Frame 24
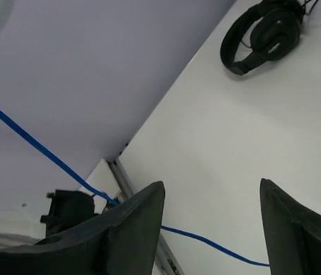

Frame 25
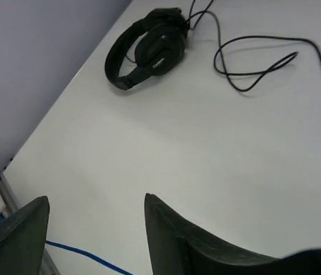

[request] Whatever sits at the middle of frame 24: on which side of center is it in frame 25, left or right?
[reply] left
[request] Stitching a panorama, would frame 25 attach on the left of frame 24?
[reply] no
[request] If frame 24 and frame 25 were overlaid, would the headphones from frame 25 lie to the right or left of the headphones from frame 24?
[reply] left
